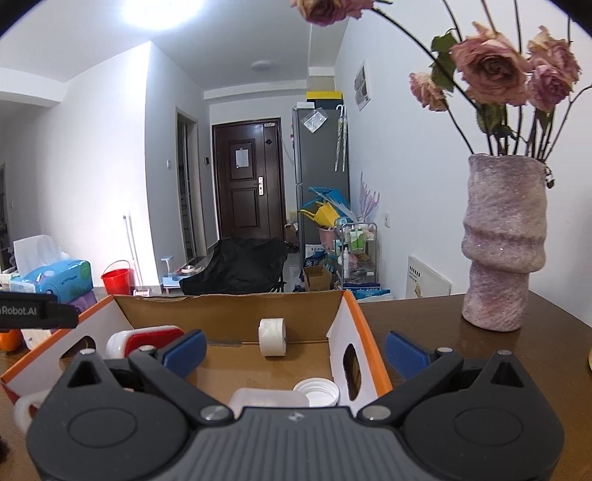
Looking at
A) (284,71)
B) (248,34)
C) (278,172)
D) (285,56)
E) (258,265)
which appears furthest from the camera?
(278,172)

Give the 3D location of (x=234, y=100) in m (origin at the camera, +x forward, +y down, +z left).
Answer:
(3.988, -2.835, 1.072)

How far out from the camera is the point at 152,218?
8.134 ft

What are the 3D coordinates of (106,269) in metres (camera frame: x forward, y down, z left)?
(2.518, 0.028, 2.107)

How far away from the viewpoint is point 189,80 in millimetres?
3106

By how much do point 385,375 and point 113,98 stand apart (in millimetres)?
3288

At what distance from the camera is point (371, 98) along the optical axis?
1.67 metres

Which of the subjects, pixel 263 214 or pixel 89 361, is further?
pixel 263 214

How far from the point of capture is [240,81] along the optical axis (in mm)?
3589

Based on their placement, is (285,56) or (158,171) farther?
(285,56)

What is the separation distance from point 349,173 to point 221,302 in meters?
2.74

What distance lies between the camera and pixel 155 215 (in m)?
2.56

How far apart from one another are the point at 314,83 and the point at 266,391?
3864 mm

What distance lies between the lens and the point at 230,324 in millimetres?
340

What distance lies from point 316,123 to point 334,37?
106.3 centimetres

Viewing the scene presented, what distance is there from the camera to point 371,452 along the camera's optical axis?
0.04 m

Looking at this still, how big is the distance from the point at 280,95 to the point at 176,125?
1974 mm

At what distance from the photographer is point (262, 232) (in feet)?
15.50

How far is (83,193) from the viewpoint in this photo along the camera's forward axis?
2.27 metres

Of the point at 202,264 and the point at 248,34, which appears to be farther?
the point at 202,264

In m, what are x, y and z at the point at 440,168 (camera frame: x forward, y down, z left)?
(0.936, -0.390, -0.570)

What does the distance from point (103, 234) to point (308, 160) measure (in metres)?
2.35

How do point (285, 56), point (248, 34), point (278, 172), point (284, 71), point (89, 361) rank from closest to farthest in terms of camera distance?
point (89, 361), point (248, 34), point (285, 56), point (284, 71), point (278, 172)
